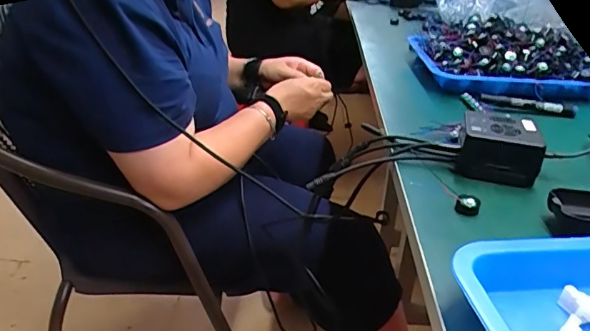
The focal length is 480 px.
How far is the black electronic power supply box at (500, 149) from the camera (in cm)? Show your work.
Edges: (460, 141), (544, 157)
Real size ≈ 9.1 cm
Size in pixels = √((544 − 460)² + (157 − 141)²) = 86 px
Depth = focal length × real size / size in pixels = 480 × 9.1 / 86 = 50.8 cm
